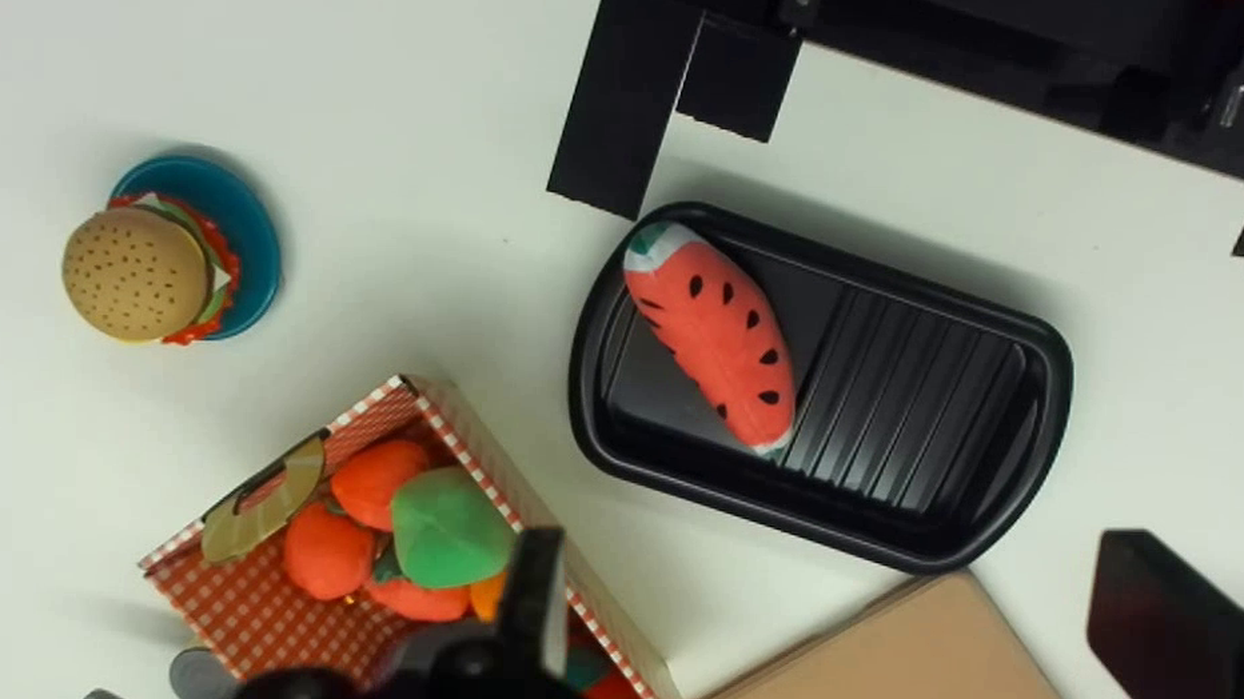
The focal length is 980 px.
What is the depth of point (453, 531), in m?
0.48
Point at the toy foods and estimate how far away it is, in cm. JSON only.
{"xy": [453, 527], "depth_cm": 48.3}
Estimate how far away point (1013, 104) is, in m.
0.48
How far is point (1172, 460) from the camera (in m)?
0.54
